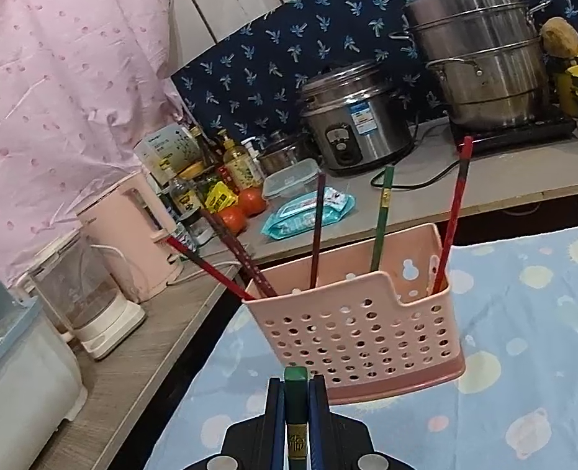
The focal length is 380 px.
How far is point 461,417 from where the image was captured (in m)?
0.29

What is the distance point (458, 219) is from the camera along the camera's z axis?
0.60 metres

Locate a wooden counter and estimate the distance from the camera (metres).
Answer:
(146, 356), 0.563 metres

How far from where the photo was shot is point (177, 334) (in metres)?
0.57

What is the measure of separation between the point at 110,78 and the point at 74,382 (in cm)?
91.4

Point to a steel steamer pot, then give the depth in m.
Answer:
[482,56], 0.624 m

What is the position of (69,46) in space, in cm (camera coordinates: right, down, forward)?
(-64.7, -59.0, 91.7)

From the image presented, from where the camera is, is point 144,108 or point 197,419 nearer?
point 197,419

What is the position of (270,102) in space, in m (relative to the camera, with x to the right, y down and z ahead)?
(-0.063, -0.448, 1.239)

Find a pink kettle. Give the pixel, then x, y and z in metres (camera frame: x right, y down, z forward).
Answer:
[133, 244], at (-0.319, 0.013, 0.747)

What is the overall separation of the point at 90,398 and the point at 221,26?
4.039 ft

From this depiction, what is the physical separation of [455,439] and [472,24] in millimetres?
709

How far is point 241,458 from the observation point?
0.08 meters

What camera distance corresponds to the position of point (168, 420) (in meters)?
0.50

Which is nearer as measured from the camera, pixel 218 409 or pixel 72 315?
pixel 218 409

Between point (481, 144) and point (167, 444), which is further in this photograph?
point (481, 144)

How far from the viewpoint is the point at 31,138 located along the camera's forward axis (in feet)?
2.51

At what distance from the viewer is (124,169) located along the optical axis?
3.477 ft

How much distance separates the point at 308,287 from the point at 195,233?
0.67 m

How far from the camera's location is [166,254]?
2.629 ft

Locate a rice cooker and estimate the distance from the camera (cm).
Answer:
(354, 116), 87.2 cm

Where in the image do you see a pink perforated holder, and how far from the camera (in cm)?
[357,330], 33.5 cm
